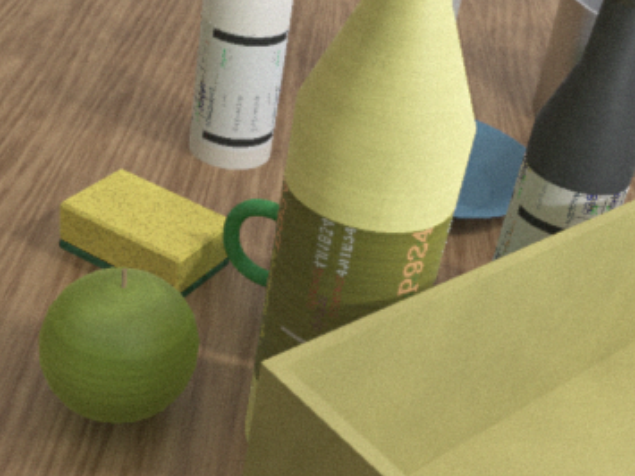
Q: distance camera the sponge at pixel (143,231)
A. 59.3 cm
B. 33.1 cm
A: A. 59.3 cm
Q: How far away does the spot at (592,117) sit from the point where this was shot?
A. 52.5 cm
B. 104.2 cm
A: A. 52.5 cm
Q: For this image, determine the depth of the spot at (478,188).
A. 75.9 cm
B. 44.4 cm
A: A. 75.9 cm
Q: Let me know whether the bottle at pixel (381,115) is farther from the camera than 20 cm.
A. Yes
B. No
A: A. Yes
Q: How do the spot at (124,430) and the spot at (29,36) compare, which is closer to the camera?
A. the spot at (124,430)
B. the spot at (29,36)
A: A. the spot at (124,430)
